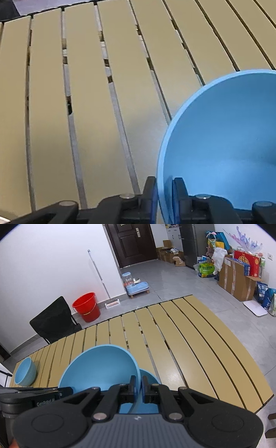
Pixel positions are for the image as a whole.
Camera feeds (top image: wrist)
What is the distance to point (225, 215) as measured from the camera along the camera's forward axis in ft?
0.268

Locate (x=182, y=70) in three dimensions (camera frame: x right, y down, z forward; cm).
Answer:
(5.9, -5.7, 37.2)

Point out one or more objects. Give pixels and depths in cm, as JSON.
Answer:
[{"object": "slatted worktop", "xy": [108, 75], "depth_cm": 37.8}, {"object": "big bowl", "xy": [272, 150], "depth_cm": 19.2}]

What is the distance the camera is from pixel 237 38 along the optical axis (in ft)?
1.326

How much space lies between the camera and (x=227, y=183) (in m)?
0.199

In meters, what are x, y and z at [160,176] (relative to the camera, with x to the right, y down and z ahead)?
(0.011, 0.032, 0.138)

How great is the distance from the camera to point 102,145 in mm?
318

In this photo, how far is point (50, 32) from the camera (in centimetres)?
42.6

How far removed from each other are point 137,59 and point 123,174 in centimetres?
16.7

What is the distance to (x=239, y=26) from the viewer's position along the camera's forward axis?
1.374 ft

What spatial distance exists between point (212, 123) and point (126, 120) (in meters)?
0.162

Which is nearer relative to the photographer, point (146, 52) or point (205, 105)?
point (205, 105)

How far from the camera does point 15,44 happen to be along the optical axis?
418mm

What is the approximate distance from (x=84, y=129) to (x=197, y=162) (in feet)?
0.576

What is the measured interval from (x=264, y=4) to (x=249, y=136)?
1.222ft

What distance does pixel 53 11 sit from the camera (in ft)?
1.498

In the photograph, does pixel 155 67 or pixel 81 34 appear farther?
pixel 81 34

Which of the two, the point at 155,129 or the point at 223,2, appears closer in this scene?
the point at 155,129
